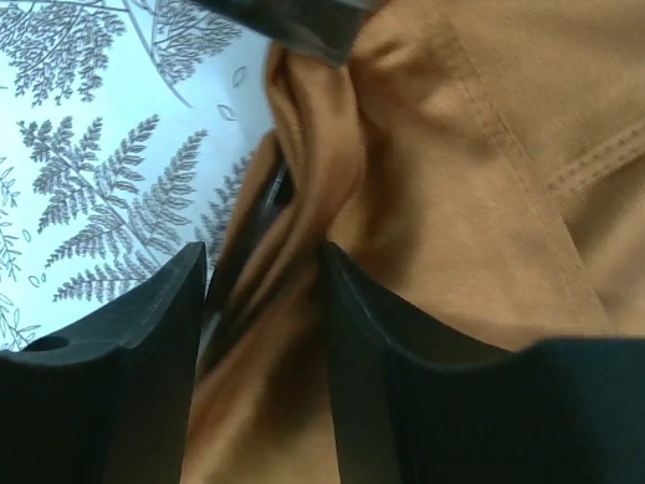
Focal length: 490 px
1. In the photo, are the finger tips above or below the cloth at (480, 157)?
below
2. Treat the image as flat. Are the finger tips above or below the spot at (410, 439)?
above
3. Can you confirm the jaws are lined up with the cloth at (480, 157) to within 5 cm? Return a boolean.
false
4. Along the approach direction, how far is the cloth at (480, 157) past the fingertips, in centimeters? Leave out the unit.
1.6
